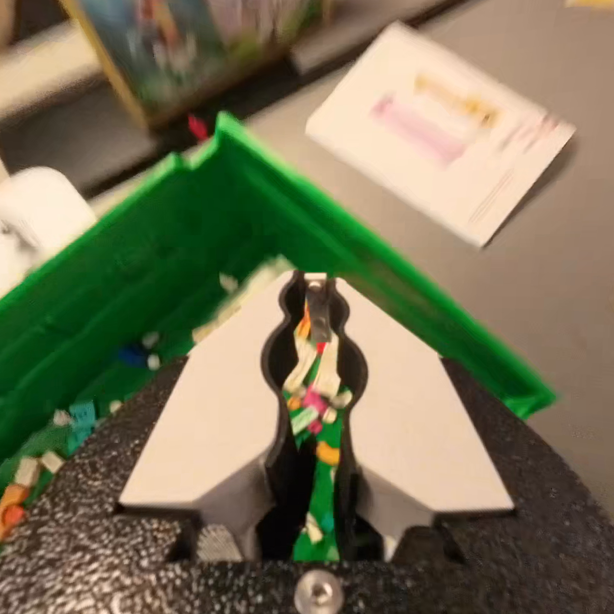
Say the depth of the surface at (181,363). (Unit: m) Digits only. 0.094
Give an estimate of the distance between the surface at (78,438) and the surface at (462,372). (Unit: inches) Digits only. 10.4
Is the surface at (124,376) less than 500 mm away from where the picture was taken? yes
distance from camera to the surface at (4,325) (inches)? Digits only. 7.7
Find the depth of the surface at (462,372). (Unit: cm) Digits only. 9.0
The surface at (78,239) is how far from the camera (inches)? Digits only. 7.7
